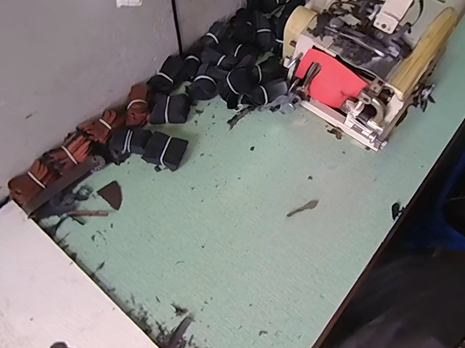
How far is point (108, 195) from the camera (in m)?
0.583
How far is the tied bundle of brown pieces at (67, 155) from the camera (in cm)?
58.9
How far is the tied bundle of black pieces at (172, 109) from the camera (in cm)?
65.8
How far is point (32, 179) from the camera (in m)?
0.545
